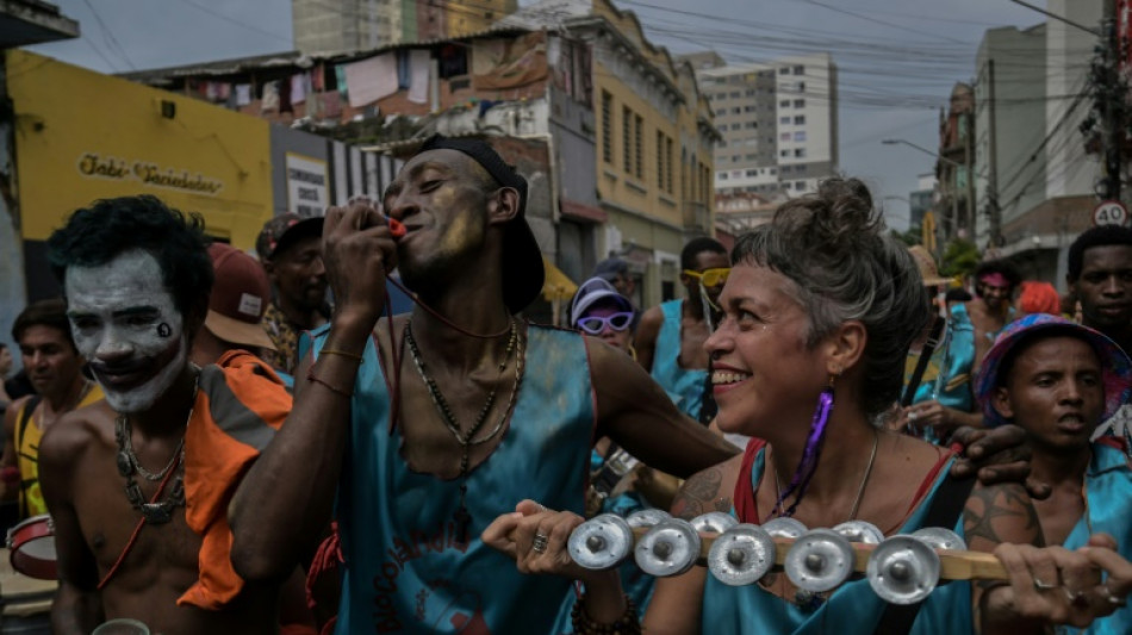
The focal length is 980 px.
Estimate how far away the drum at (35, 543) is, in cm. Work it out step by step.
Edge pixels: (41, 515), (41, 580)
True span: about 20.6 cm
Apparent span = 580 - 515 = 65 px
Distance = focal length * true span / apparent span = 980 * 20.6 / 65 = 310.6 cm
